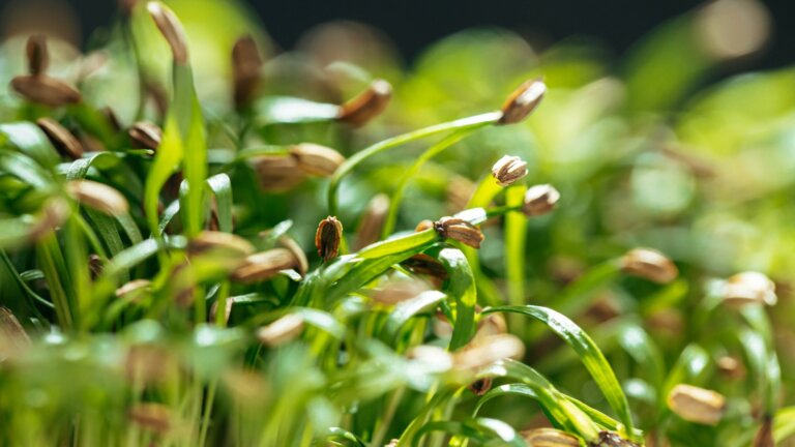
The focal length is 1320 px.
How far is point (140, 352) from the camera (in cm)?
8.2
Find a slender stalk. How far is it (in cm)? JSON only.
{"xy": [403, 141], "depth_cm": 10.3}
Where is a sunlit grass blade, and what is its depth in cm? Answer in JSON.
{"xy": [584, 355], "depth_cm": 9.5}
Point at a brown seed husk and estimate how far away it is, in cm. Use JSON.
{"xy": [488, 351], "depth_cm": 8.6}
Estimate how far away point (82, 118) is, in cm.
11.1
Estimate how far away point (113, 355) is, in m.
0.081
